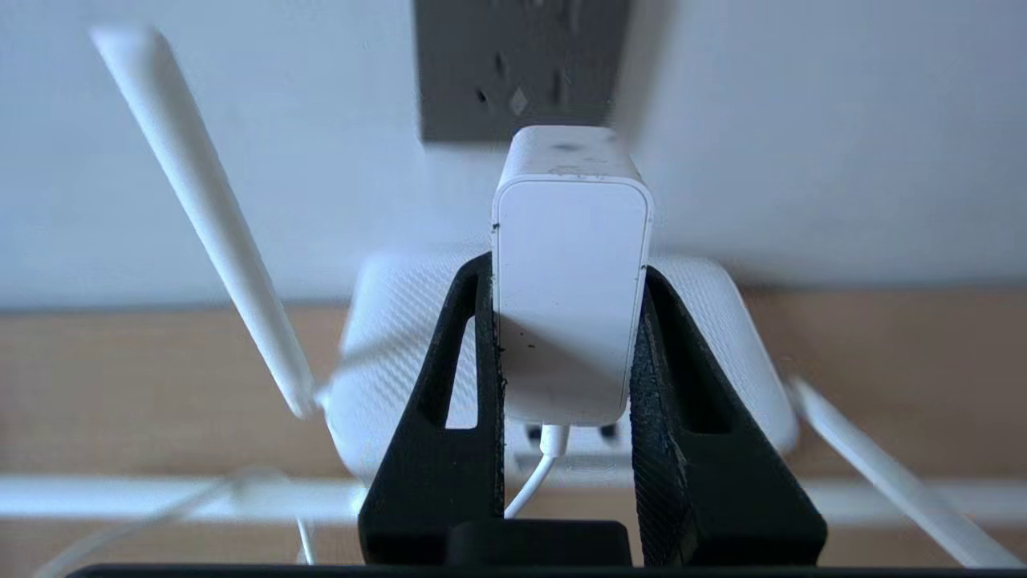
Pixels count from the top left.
- the white adapter width (real): 2.9 cm.
- nearest to cam (the dark grey wall socket|the white router): The dark grey wall socket.
- the white adapter span: 6.9 cm.
- the white adapter depth: 10.4 cm.
- distance the dark grey wall socket to the white router: 16.3 cm.
